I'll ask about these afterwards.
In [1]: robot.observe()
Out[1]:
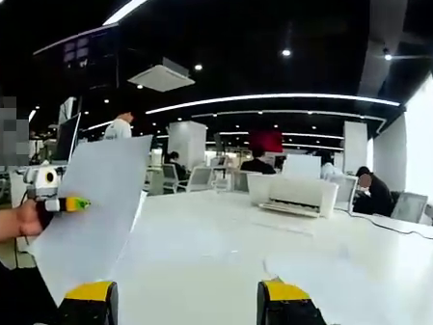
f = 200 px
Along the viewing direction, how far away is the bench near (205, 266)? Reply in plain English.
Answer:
Around 12.0 in.
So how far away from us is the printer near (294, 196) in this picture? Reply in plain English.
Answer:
Roughly 33.4 in.
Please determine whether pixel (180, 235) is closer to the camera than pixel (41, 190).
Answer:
No
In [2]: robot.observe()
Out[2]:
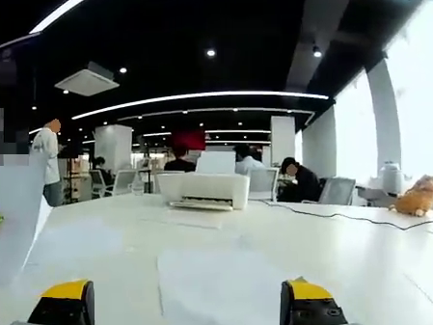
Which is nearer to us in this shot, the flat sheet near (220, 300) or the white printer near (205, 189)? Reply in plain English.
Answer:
It looks like the flat sheet is nearer.
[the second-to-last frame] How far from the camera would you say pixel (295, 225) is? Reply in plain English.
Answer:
About 24.1 in from the camera.
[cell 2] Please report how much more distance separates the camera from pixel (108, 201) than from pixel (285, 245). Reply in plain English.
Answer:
Close to 19.0 in.
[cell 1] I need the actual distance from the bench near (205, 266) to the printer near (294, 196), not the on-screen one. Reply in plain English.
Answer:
Best guess: 25.8 in.
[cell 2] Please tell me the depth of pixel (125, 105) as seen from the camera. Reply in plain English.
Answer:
176.3 in.
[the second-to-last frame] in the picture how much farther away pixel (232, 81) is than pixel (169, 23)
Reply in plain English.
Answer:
Looks like 67.4 in.
